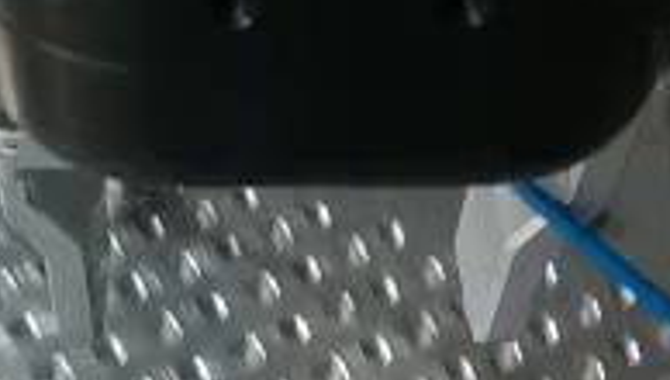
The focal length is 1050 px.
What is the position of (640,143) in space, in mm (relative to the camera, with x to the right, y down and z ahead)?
(90, -13, 329)

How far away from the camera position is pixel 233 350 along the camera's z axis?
240 mm

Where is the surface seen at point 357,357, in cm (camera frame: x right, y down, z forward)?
(0.5, 3.9, 24.7)

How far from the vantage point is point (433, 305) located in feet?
0.87

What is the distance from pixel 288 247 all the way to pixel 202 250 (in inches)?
0.88

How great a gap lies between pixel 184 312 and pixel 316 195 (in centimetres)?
5.7

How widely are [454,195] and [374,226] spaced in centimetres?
2.8

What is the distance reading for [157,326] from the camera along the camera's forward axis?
0.788ft

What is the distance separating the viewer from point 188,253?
0.26 m

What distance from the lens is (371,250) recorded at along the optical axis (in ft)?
0.90

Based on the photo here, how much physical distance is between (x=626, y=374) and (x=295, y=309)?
0.08 metres

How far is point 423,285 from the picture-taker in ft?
0.88

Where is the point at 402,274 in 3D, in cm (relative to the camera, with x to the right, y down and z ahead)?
(1.7, 2.2, 26.9)

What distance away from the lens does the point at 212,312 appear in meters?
0.25

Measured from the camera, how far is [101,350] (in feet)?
0.76

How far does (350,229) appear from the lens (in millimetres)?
277
